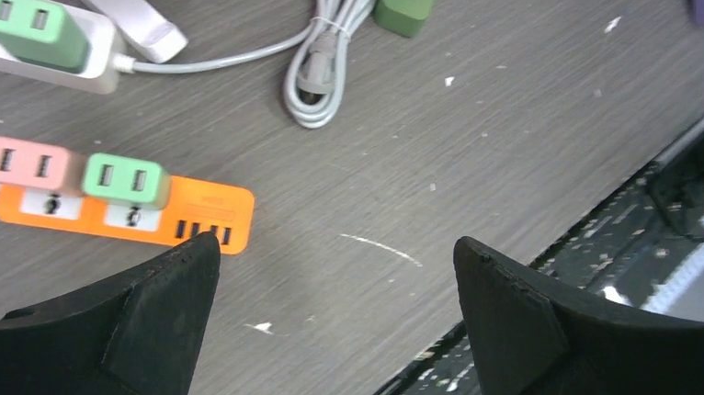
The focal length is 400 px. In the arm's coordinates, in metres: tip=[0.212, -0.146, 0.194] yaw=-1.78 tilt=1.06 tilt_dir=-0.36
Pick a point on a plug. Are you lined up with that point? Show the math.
Plug: pixel (24, 163)
Spot straight below the gripper: (279, 250)
Gap right in the picture: about -0.149 m
Gap up in the picture: about 0.044 m
Picture right, in the arm's axes = (cos(yaw), sin(yaw)) = (cos(-1.78), sin(-1.78)) = (-0.208, -0.978)
Picture up, in the arm's axes = (-sin(yaw), cos(yaw)) = (0.978, -0.208)
Move = gap right * picture right + gap up * picture up = -0.149 * (-0.208, -0.978) + 0.044 * (0.978, -0.208) = (0.074, 0.137) m
Goal = tip + move = (0.212, -0.146) + (0.074, 0.137) = (0.286, -0.009) m
Distance to move = sqrt(0.074^2 + 0.137^2) = 0.156 m
Lined up (within 0.02 m)? 0.156 >= 0.02, so no
